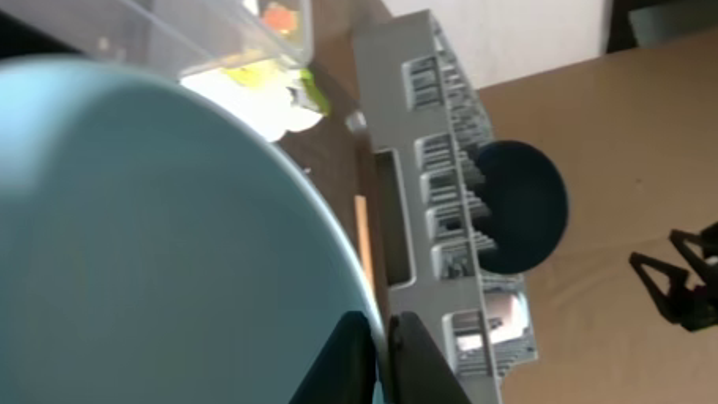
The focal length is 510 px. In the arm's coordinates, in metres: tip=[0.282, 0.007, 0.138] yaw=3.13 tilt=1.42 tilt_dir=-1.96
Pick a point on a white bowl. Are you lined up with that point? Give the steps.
White bowl: at (120, 280)
Spot straight below the gripper: (7, 389)
Offset right in the image ≈ 0.000 m
Offset up in the image ≈ 0.025 m
Image right, in the arm's axes = (cos(yaw), sin(yaw)) = (cos(3.13), sin(3.13)) = (-1.000, 0.012)
Image up, in the arm's axes = (-sin(yaw), cos(yaw)) = (-0.012, -1.000)
Move = offset right × image right + offset up × image up = 0.000 × (-1.000, 0.012) + 0.025 × (-0.012, -1.000) = (0.000, -0.025) m
Goal = tip + move = (0.282, 0.007) + (0.000, -0.025) = (0.282, -0.018) m
Distance to move = √(0.000² + (-0.025)²) = 0.025 m
Lined up (within 0.02 m)? 0.025 ≥ 0.02, so no
